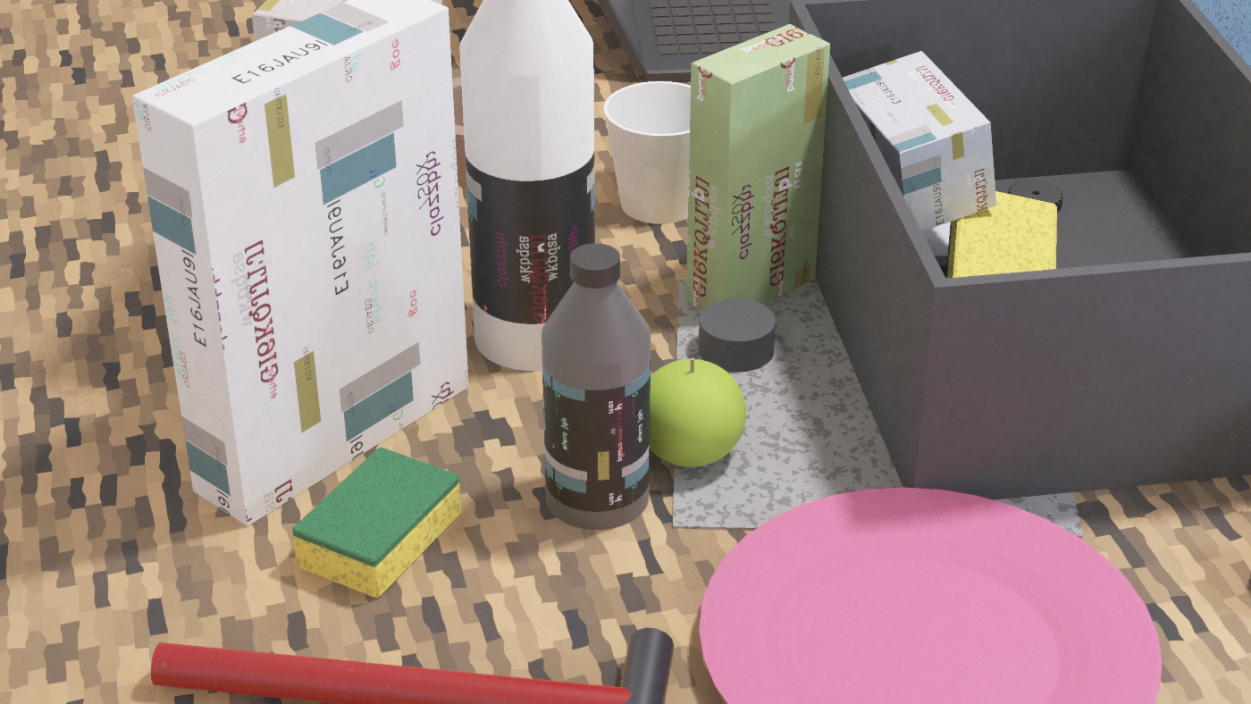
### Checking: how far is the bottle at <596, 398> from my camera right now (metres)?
1.24 m.

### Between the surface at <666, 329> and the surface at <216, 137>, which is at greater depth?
The surface at <666, 329>.

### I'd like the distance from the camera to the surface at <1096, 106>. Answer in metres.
1.62 m.

